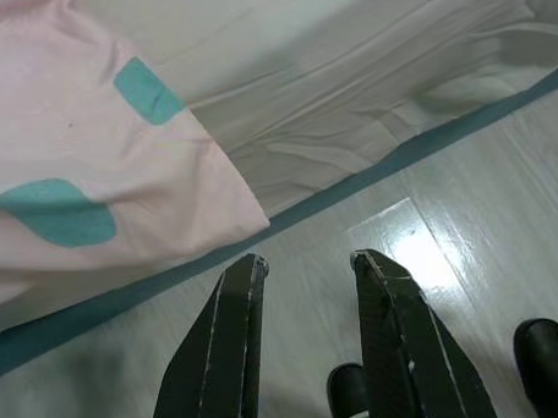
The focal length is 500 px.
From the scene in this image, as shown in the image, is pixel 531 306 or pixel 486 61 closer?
pixel 486 61

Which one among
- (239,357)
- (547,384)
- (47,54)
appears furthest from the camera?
(547,384)

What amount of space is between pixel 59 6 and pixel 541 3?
291 mm

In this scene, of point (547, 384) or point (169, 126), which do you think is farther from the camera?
point (547, 384)

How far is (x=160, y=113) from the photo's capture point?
19.7 centimetres

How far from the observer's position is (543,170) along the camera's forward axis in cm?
67.0

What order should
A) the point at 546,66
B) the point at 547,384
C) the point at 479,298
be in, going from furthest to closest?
the point at 479,298 > the point at 547,384 > the point at 546,66

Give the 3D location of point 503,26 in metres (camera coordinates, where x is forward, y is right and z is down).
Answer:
(0.326, 0.149, -0.121)

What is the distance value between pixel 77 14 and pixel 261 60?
96 mm

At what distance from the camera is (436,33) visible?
11.77 inches

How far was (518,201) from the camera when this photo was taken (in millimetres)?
663

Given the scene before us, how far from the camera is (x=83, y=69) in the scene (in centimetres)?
19.2

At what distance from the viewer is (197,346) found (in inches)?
3.07

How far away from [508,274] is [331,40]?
496mm

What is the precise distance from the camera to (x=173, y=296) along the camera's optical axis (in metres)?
0.67

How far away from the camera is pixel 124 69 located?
19.9 cm

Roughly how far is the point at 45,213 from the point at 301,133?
196 mm

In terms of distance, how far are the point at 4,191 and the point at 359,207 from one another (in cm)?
54.3

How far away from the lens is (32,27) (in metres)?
0.19

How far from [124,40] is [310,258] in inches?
19.42

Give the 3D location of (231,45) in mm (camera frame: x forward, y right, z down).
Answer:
(259, -25, -86)

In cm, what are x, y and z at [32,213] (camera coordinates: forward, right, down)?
(18.3, -9.2, 0.2)
